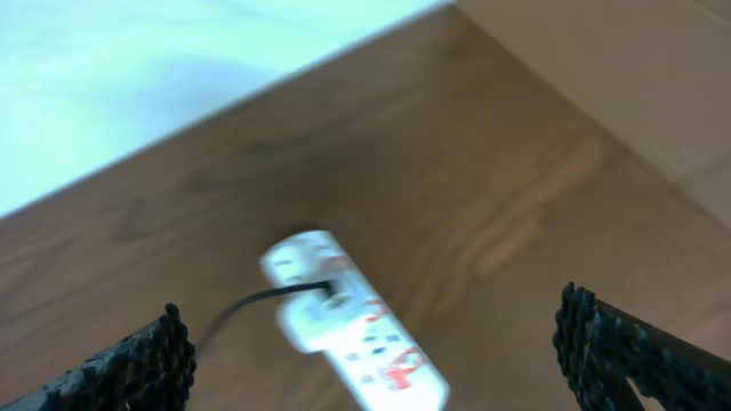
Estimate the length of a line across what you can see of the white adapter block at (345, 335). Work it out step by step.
True size ≈ 7.1 cm
Endpoints: (324, 353), (386, 304)
Apparent size = √((386 − 324)² + (353 − 304)²) = 79 px
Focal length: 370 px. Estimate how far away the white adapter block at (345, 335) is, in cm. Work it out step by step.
Distance from the camera = focal length × true size / apparent size = 370 × 7.1 / 79 = 33.3 cm
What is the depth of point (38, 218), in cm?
39.6
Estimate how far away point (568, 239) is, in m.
0.41
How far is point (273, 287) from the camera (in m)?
0.38
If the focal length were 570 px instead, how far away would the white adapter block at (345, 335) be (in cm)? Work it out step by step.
Distance from the camera = focal length × true size / apparent size = 570 × 7.1 / 79 = 51.2 cm
